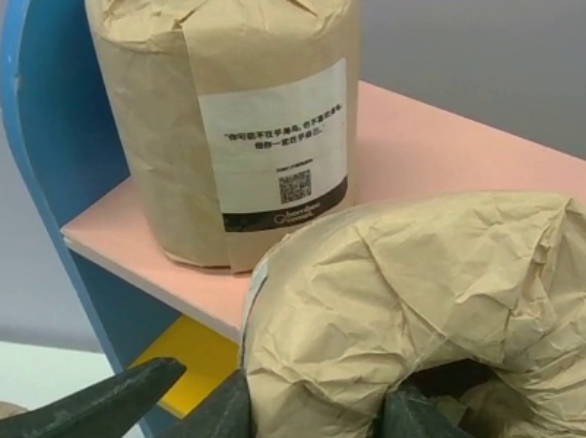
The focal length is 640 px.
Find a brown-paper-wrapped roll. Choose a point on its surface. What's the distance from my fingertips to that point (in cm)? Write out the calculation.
Where the fingertips would meet: pixel (317, 383), depth ≈ 14.9 cm
Brown-paper-wrapped roll: pixel (224, 29), depth ≈ 21.1 cm
Ahead = object depth − fingertip depth = 21.1 − 14.9 = 6.2 cm
Right of the fingertips ≈ -3.2 cm
Down from the fingertips ≈ -11.0 cm
Distance = √(ahead² + right² + down²) = √(6.2² + (-3.2)² + (-11.0)²) = 13.0 cm
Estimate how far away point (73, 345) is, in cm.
76.9
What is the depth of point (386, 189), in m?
0.338
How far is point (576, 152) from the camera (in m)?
0.469
